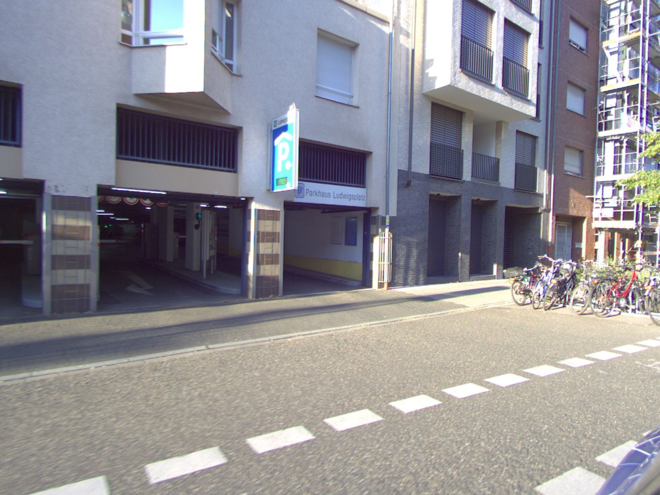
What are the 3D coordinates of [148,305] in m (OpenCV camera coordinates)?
(-3.60, 1.11, 8.05)

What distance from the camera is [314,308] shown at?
8.43 metres

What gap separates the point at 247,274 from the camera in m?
9.59

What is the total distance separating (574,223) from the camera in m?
20.8

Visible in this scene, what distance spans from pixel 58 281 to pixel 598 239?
74.2 feet

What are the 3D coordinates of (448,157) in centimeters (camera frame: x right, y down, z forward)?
(389, -285, 1373)

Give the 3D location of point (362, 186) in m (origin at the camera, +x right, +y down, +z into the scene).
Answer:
(0.89, -1.63, 11.57)

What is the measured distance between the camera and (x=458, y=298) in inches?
414

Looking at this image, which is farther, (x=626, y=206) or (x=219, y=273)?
(x=626, y=206)

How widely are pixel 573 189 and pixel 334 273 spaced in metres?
12.6

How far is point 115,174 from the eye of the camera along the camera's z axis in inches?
298

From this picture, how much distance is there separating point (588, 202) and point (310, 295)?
1652 centimetres

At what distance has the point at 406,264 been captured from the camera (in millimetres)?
12560

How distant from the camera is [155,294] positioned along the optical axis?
9.32 m

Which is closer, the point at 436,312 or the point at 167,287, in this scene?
the point at 436,312

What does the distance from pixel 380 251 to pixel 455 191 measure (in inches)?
156

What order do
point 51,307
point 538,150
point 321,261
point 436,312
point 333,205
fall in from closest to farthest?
point 51,307, point 436,312, point 333,205, point 321,261, point 538,150

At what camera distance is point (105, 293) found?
9.24 meters

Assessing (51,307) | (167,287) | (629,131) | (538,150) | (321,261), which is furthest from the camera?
(629,131)

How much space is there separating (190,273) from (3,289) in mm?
4510

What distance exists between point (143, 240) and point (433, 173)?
37.9ft

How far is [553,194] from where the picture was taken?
18008 mm

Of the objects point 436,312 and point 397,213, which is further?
point 397,213
